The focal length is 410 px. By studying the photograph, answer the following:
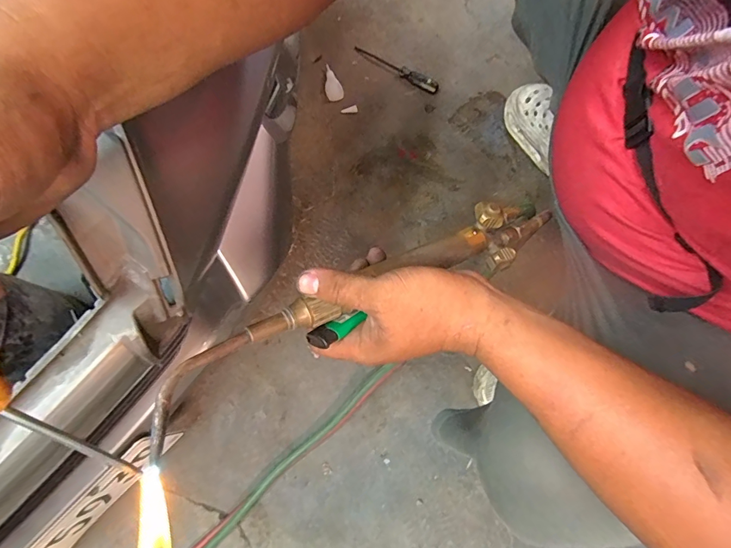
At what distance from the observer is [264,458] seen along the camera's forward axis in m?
0.705

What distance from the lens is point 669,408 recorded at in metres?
0.237

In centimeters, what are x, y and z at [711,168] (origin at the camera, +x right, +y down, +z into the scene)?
(18.6, -5.7, 21.9)

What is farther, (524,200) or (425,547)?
(524,200)

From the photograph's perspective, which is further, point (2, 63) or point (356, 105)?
point (356, 105)

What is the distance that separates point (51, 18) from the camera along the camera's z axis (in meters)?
0.158

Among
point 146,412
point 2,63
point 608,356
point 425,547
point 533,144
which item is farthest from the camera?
point 533,144

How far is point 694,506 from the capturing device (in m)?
0.218

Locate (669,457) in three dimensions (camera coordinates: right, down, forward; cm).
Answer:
(17.0, 10.2, 22.8)

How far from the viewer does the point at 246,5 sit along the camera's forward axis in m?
0.222

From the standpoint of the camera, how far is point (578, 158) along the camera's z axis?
1.256 ft

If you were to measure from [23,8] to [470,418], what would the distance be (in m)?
0.442

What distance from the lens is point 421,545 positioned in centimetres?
67.9

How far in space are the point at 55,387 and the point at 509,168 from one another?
781 mm

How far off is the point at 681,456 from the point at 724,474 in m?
0.019

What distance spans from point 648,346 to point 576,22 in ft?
1.196

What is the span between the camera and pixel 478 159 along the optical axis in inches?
32.28

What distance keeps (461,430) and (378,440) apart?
0.337 metres

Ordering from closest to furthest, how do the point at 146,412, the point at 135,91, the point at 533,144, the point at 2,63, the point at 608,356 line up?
the point at 2,63 < the point at 135,91 < the point at 608,356 < the point at 146,412 < the point at 533,144

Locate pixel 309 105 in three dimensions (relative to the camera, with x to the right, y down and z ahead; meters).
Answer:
(-0.115, -0.348, 0.840)

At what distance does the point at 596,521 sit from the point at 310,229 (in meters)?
0.633

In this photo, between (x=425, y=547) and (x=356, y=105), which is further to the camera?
(x=356, y=105)

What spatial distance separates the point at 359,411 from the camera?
71.6cm
